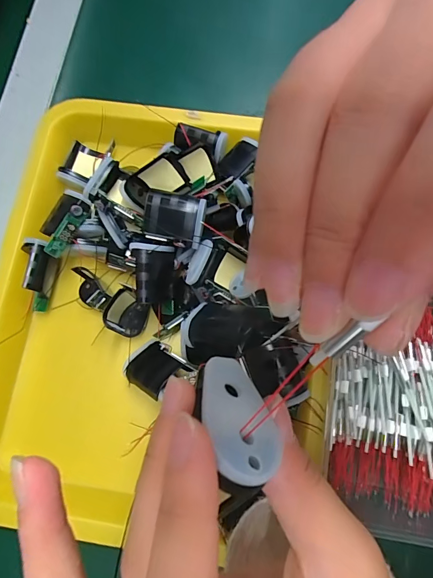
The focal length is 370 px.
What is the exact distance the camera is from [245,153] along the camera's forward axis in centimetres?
29.9

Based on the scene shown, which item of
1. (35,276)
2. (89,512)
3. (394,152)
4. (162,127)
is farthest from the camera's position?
(162,127)

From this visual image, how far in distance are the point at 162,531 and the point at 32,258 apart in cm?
25.2

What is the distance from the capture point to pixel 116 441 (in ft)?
0.973

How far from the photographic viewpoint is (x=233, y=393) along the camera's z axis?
10.7 cm

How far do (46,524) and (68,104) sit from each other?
325 mm

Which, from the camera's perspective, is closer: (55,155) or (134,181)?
(134,181)

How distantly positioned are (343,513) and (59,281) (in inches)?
10.68

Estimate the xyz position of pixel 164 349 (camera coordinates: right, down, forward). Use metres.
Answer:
(-0.040, 0.046, 0.280)

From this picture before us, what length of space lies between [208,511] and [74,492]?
22.9cm

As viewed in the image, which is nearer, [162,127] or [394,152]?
[394,152]

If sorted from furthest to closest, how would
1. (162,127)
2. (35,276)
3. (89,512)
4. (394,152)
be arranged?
1. (162,127)
2. (35,276)
3. (89,512)
4. (394,152)

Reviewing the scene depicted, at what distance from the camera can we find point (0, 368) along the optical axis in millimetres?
282

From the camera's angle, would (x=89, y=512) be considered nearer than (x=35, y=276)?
Yes

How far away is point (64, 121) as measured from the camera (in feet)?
1.036

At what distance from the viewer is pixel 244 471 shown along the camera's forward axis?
88mm

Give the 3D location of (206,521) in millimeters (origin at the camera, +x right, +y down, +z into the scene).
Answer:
(-2, 49, 78)

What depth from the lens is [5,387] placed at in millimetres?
281

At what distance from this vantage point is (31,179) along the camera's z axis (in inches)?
12.01

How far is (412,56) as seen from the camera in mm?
67

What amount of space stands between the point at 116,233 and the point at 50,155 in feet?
0.351

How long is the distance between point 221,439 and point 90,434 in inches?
9.93

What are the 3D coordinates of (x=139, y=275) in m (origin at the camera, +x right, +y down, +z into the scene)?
(-0.053, -0.010, 0.254)
